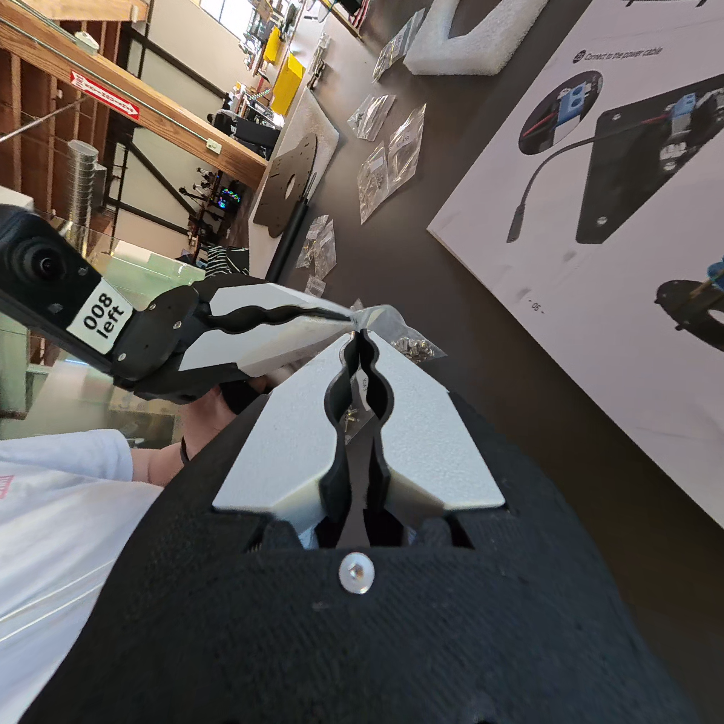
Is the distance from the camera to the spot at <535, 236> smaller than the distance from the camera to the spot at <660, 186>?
Nope

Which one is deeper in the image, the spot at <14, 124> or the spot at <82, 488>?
spot at <14, 124>

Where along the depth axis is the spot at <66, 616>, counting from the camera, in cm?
18.3

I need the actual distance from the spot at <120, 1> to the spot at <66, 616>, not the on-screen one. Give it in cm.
781.3

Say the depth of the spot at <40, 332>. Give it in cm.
16.8

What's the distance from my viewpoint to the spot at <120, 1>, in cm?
452.4

